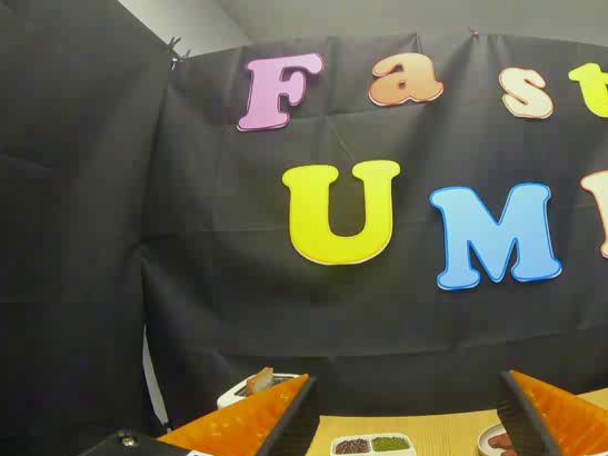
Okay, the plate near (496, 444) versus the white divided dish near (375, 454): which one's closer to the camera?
The plate.

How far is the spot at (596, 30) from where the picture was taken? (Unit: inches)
It's about 61.2 in away.

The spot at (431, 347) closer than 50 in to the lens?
yes

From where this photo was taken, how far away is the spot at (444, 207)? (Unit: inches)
34.9 in, roughly.

